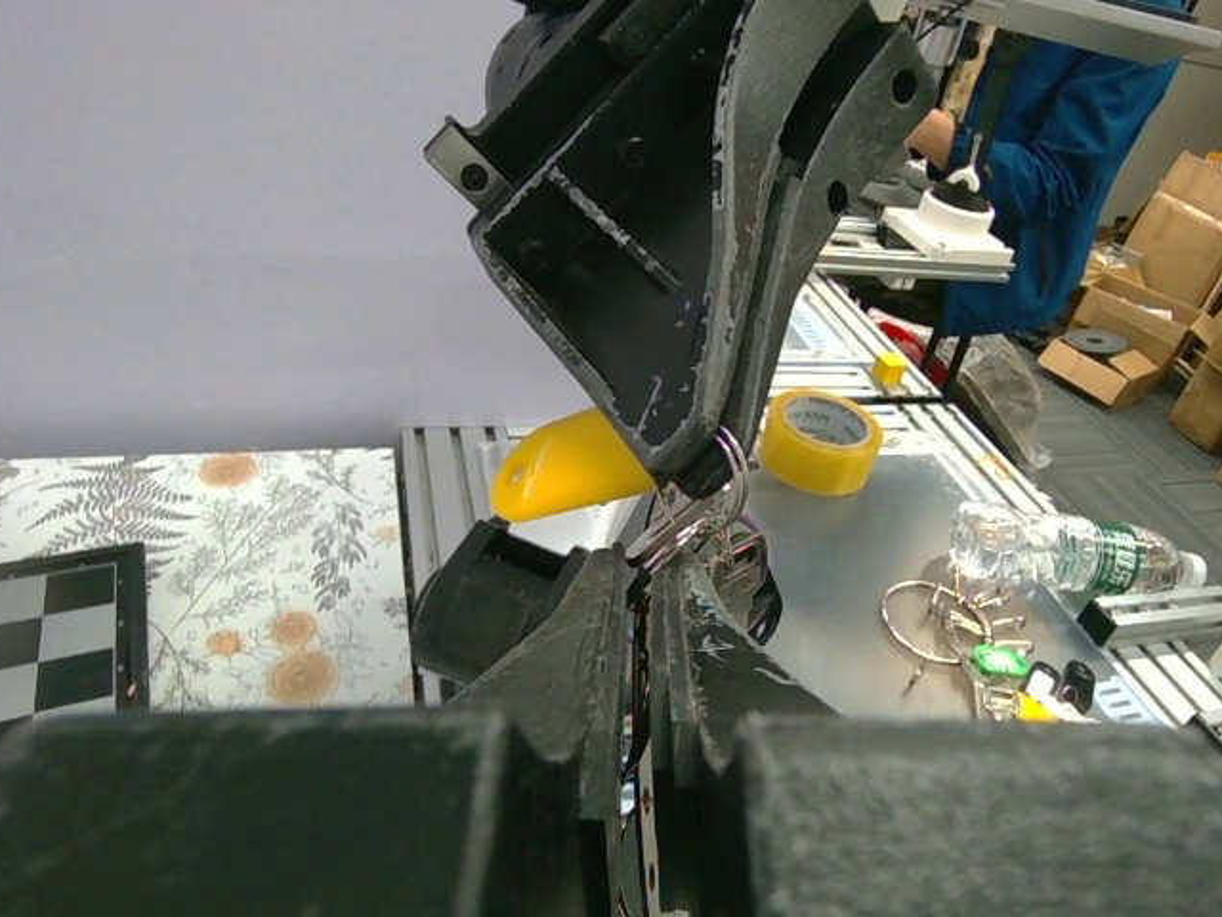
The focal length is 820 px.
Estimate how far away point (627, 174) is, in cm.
17.3
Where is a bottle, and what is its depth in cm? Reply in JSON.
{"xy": [1014, 549], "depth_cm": 66.2}
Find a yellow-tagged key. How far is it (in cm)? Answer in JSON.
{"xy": [571, 469], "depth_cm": 15.6}
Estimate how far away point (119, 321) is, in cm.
58.4
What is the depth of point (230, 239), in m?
0.57
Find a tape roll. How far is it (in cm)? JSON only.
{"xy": [823, 434], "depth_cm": 76.3}
